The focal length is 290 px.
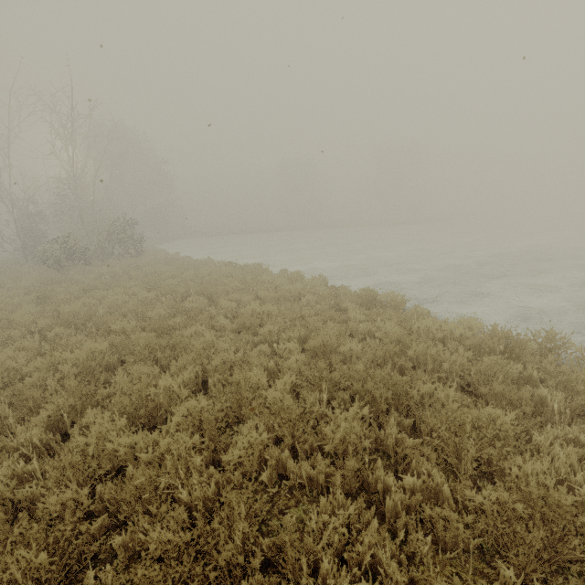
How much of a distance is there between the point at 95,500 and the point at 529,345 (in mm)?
6948

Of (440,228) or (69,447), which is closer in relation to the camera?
(69,447)

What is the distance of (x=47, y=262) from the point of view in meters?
18.1

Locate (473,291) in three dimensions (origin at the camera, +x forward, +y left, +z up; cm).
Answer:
(1066, -662, 5)

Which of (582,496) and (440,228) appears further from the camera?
(440,228)

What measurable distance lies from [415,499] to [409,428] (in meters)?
1.16

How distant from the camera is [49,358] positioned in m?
5.51

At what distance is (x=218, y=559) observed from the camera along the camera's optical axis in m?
2.37

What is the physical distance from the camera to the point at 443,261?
1647 centimetres

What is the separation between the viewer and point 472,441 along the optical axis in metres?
3.11

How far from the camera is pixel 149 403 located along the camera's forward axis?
4270 millimetres

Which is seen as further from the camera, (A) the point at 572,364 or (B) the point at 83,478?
(A) the point at 572,364

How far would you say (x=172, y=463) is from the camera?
328 cm

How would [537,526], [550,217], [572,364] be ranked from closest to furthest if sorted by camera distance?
1. [537,526]
2. [572,364]
3. [550,217]

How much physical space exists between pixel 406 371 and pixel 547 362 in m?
2.23

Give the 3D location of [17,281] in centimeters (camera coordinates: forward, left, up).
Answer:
(1451, 1362, 52)

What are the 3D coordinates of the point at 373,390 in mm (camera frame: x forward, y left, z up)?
(4051, -1120, -1361)

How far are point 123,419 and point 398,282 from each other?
1107 cm

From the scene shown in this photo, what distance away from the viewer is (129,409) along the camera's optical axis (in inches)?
169

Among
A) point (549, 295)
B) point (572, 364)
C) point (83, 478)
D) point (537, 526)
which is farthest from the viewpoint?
point (549, 295)

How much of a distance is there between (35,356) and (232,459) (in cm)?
592

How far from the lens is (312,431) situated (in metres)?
3.82
